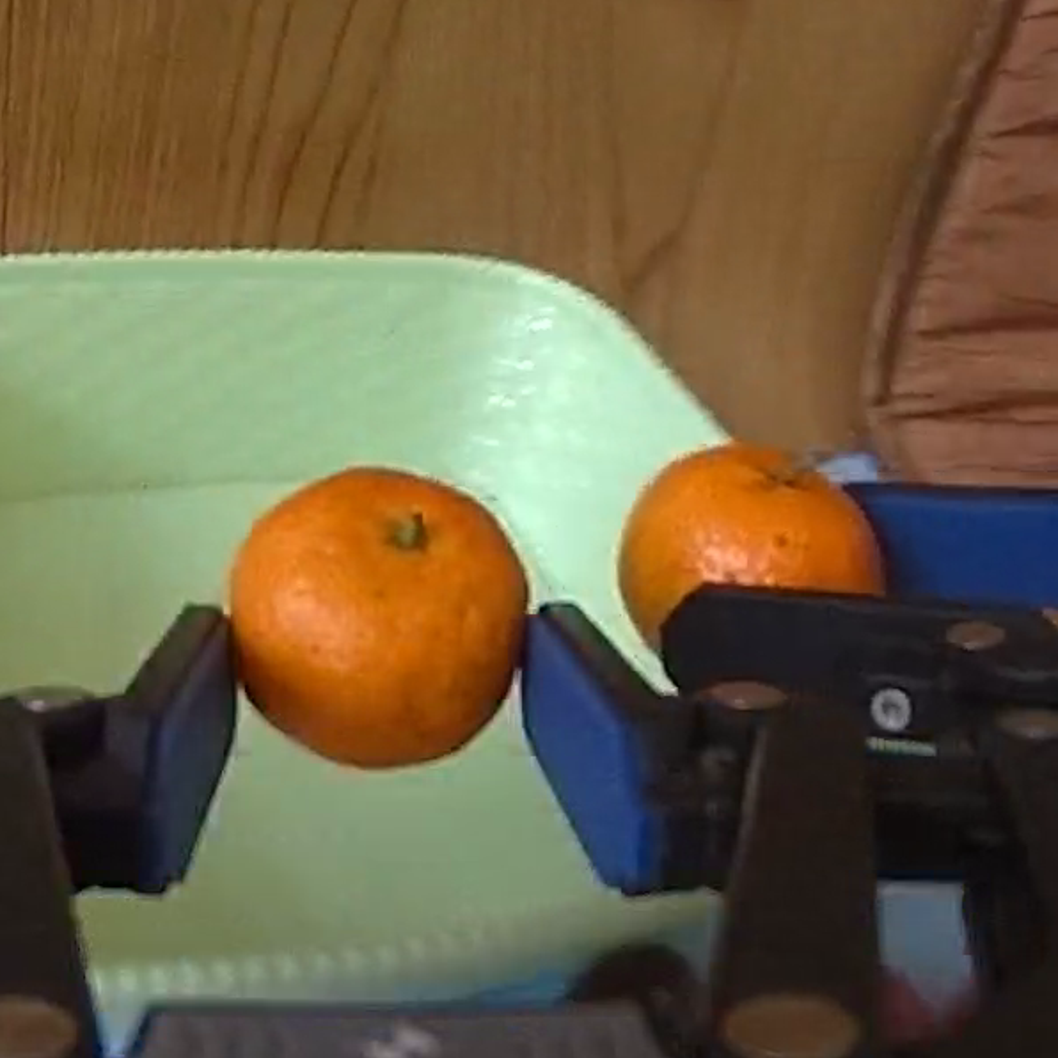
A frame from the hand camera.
In the image, the light green tray located at (34,451) is, relative to the orange located at (380,586), on the left.
Pushing the orange located at (380,586) to the light green tray located at (34,451) moves it, in depth from the camera, farther
